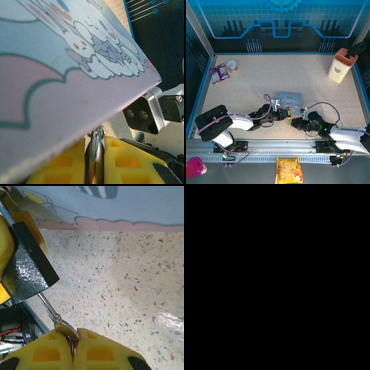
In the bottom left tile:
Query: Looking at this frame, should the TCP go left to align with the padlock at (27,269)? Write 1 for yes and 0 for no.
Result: 1
